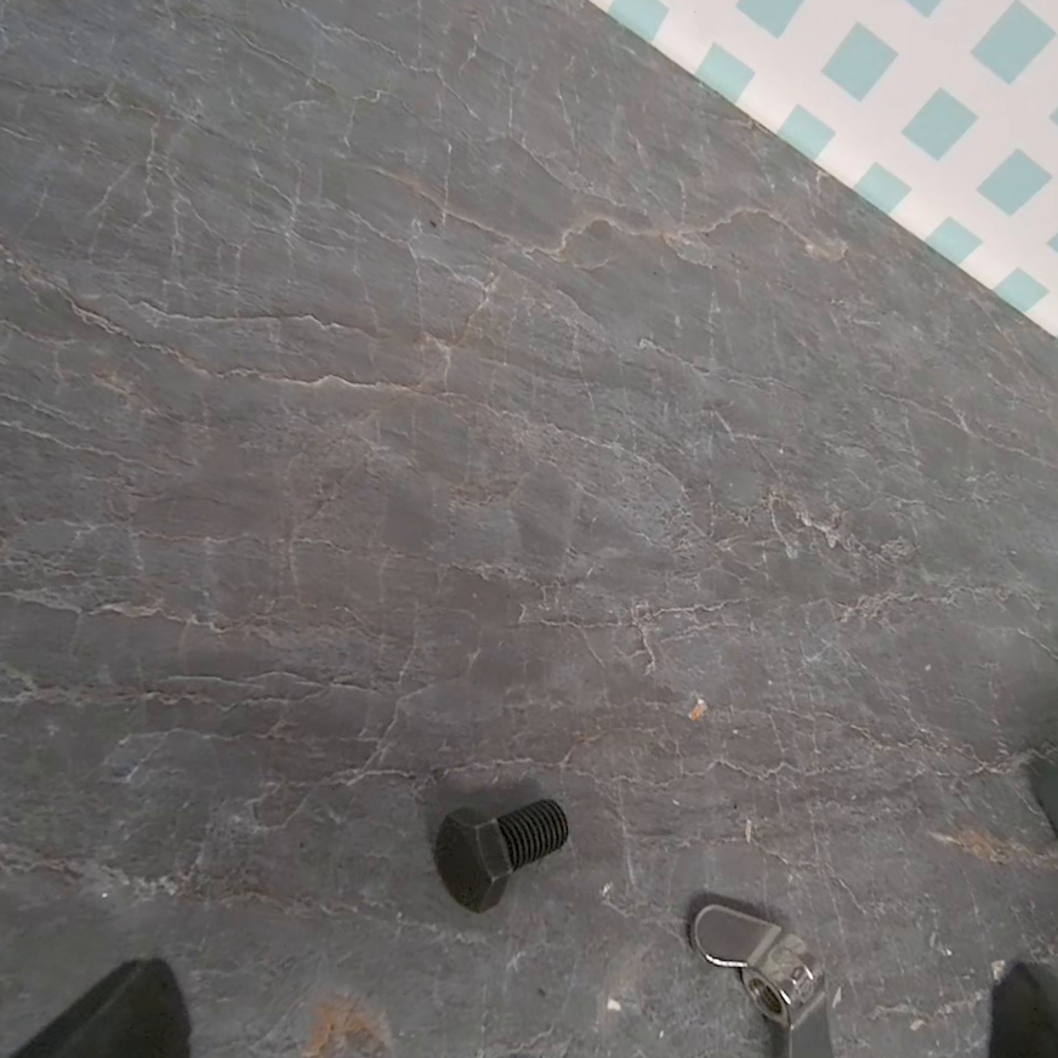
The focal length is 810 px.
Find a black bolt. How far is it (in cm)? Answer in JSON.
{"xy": [482, 843], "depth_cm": 20.5}
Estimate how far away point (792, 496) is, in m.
0.34
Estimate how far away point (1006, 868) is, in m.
0.31
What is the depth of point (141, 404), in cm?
23.4
